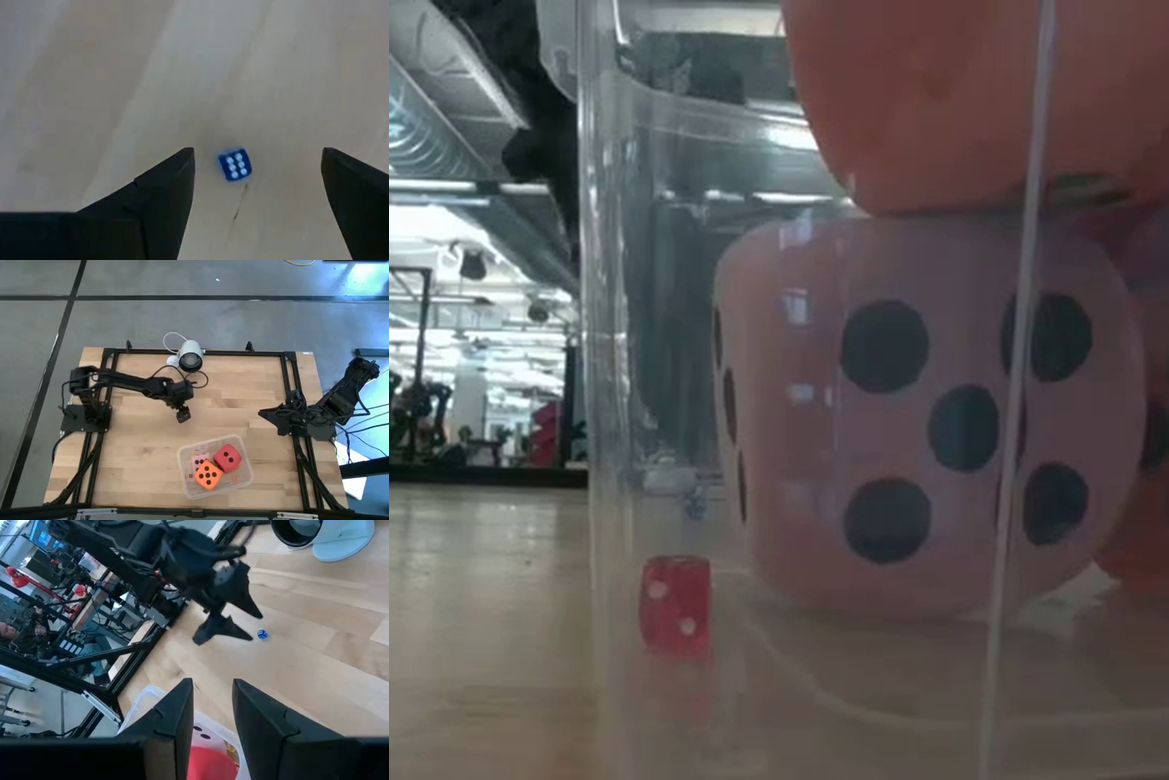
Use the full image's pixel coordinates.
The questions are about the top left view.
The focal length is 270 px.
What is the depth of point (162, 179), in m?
0.077
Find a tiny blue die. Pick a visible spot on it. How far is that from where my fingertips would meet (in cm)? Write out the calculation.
Where the fingertips would meet: pixel (256, 160), depth: about 11.0 cm
Tiny blue die: pixel (236, 165), depth: about 14.7 cm
Ahead = object depth - fingertip depth = 14.7 - 11.0 = 3.7 cm
Right of the fingertips: about -0.7 cm
Down from the fingertips: about 0.9 cm
Straight-line distance = sqrt(ahead^2 + right^2 + down^2) = sqrt(3.7^2 + (-0.7)^2 + 0.9^2) = 3.9 cm
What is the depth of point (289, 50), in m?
0.156
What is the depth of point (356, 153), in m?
0.161
